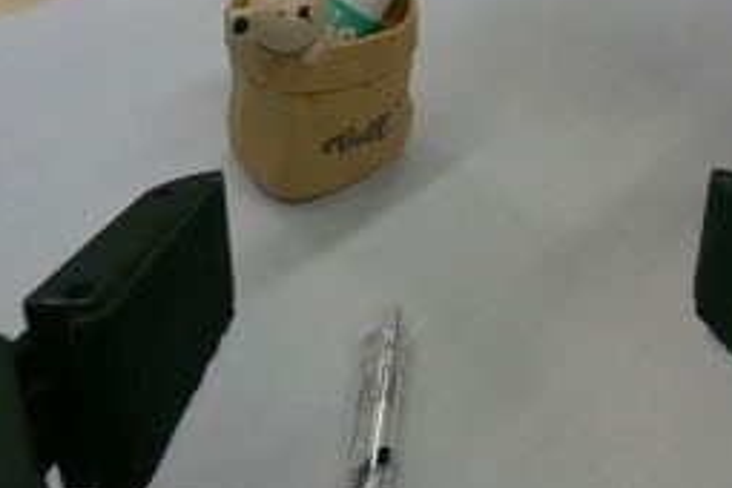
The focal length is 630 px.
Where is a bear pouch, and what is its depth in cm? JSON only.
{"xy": [317, 116], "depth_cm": 24.6}
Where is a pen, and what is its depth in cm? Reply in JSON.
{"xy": [371, 466], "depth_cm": 19.1}
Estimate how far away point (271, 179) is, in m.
0.264
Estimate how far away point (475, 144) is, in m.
0.312
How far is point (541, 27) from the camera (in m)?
0.397
